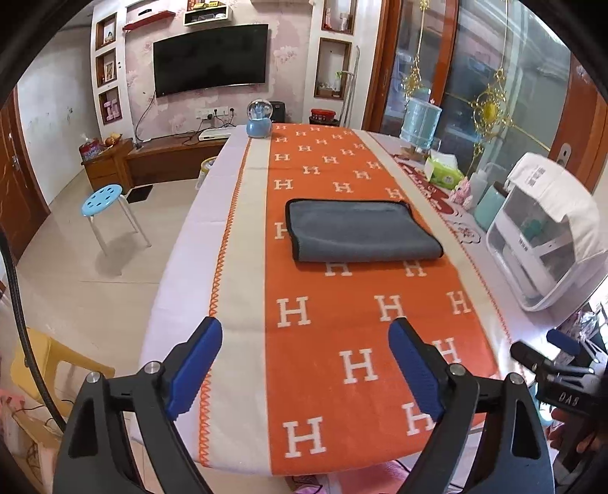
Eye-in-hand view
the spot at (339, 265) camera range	39.1 centimetres
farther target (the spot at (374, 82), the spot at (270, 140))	the spot at (374, 82)
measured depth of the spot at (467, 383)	5.7 centimetres
